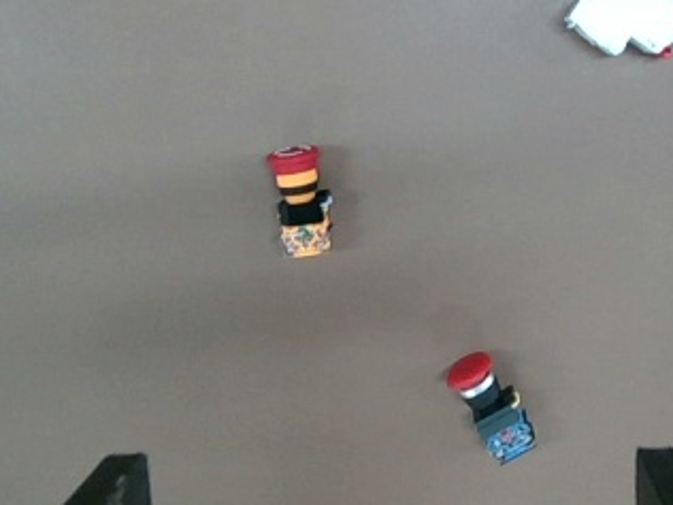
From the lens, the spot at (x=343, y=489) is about 67.8 centimeters away.
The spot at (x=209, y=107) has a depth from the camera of 62.0 centimeters.
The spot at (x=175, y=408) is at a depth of 68.1 centimeters.
